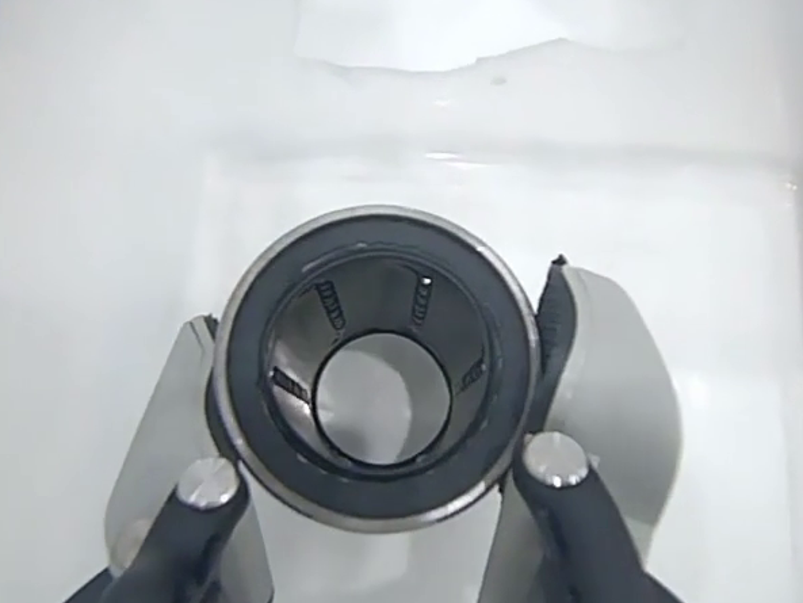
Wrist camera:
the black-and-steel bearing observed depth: 107 mm
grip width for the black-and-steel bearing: 52 mm
